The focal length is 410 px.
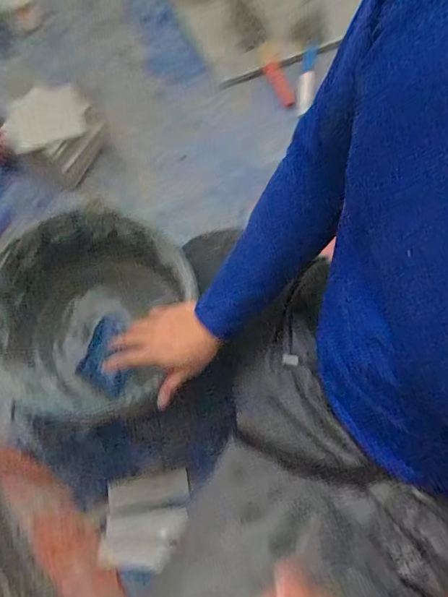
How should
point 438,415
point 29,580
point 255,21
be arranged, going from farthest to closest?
point 255,21 → point 29,580 → point 438,415

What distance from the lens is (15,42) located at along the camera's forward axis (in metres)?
1.127

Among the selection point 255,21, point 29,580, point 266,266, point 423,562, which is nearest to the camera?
point 423,562

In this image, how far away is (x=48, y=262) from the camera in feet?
2.264

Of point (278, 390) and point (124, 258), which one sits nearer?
point (278, 390)

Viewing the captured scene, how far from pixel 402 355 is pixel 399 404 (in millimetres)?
50

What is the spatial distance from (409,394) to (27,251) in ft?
1.902

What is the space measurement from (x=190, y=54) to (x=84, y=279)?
2.670ft

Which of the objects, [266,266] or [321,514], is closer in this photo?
[321,514]

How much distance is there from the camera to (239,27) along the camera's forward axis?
4.081ft

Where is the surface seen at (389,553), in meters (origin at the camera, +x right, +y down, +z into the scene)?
(0.144, 0.222, 0.359)

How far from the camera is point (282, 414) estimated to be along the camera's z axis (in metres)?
0.493

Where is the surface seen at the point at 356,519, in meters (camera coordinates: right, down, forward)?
(0.122, 0.203, 0.378)

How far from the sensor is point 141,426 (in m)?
0.810

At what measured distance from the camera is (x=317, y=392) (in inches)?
18.38

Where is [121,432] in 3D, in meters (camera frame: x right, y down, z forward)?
(-0.199, 0.260, 0.801)

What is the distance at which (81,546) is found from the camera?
738mm

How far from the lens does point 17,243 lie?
0.624 meters

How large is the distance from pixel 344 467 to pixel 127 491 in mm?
521

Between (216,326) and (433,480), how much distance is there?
0.280 meters

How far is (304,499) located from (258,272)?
0.250m

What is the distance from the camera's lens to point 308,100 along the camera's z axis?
3.647 feet

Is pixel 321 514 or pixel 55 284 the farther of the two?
pixel 55 284
